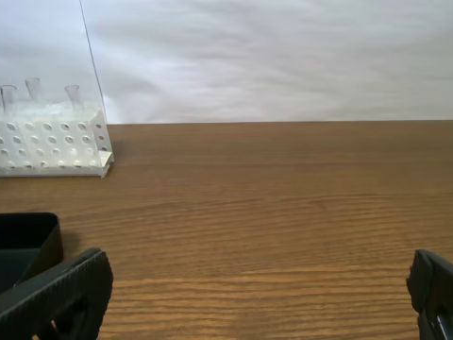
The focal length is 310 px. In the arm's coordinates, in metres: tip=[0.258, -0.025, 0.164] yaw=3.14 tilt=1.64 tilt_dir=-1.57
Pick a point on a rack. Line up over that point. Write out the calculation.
Rack: pixel (35, 142)
Spot straight below the gripper: below the picture
Error right in the picture ≈ -0.312 m
Error up in the picture ≈ 0.277 m
Picture right, in the arm's axes = (cos(yaw), sin(yaw)) = (cos(3.14), sin(3.14)) = (-1.000, 0.002)
Picture up, in the arm's axes = (-sin(yaw), cos(yaw)) = (-0.002, -1.000)
Move = error right * picture right + error up * picture up = -0.312 * (-1.000, 0.002) + 0.277 * (-0.002, -1.000) = (0.311, -0.278) m
New position = tip + move = (0.258, -0.025) + (0.311, -0.278) = (0.569, -0.303) m
Length of the move = sqrt(0.311^2 + (-0.278)^2) = 0.417 m
Already lined up (within 0.02 m)? 0.417 >= 0.02, so no
